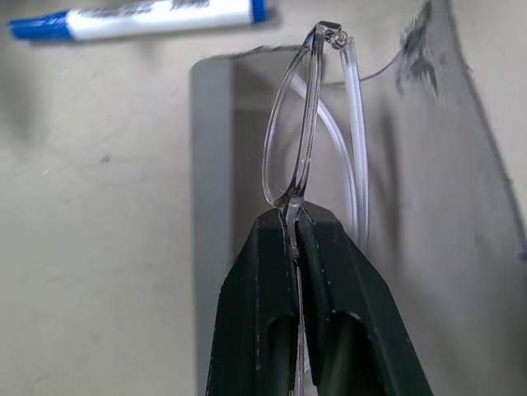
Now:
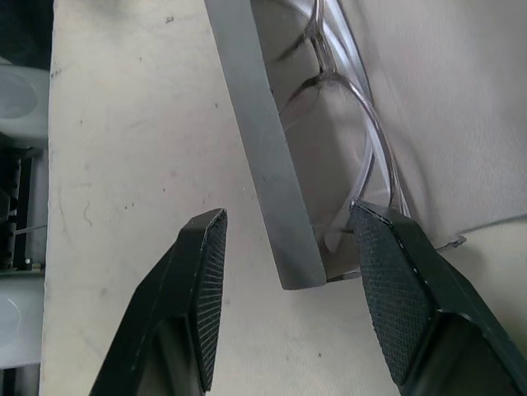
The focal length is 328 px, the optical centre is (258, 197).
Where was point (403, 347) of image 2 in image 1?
on the gripper
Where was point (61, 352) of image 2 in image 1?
out of view
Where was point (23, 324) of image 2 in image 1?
out of view
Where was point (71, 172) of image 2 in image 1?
out of view
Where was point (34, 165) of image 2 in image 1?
out of view
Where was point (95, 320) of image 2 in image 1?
out of view
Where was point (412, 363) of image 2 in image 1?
on the gripper
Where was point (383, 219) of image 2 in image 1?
on the gripper
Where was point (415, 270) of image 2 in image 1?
on the gripper
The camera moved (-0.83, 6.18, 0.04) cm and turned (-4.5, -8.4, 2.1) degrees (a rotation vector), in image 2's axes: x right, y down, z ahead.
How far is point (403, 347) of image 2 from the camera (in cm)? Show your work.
In image 1: it moves with the camera, so can't triangulate
Depth by eye ≈ 7.0 cm
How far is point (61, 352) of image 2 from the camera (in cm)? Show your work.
In image 1: out of view, so can't triangulate
Depth by eye ≈ 14.0 cm
